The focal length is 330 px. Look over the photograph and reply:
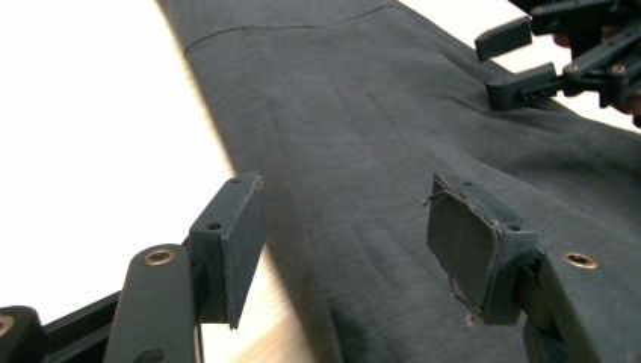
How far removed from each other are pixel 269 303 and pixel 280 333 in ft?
0.05

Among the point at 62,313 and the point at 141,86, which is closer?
the point at 62,313

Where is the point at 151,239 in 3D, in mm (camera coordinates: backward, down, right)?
(-153, 27, -79)

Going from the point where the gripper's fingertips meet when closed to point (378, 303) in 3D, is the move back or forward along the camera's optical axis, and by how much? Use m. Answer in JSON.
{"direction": "forward", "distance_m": 0.041}

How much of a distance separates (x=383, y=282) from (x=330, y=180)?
0.209ft

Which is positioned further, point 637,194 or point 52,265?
point 637,194

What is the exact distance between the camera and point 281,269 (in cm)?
16.0

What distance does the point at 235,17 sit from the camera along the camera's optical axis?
0.26 m

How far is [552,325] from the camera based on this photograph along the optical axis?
2.45 inches

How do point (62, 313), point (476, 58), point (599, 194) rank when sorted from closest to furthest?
point (62, 313), point (599, 194), point (476, 58)

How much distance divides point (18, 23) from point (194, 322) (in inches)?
10.09

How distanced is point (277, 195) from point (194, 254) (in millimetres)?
105

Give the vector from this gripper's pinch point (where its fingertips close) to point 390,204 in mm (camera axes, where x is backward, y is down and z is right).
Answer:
(-82, 6, 32)

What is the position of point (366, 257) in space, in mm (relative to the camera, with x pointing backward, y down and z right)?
(-169, 39, 24)

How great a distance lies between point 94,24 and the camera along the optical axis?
21.9 centimetres

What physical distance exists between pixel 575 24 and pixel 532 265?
25.3 cm

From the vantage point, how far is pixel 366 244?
0.17 m

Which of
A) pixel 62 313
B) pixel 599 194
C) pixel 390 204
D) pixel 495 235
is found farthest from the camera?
pixel 599 194

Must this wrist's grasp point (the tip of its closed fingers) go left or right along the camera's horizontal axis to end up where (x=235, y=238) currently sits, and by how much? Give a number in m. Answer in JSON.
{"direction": "left", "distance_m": 0.029}

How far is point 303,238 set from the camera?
165 millimetres

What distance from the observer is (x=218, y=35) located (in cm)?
23.6

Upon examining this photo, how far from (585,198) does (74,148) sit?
31.3 cm

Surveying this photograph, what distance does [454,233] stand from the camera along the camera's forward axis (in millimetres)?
89

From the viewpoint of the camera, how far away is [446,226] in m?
0.09

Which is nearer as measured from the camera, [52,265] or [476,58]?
[52,265]

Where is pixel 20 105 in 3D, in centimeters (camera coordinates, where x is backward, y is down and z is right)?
(-17.3, -4.1, -16.0)

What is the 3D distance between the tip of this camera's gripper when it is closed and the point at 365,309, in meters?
0.07
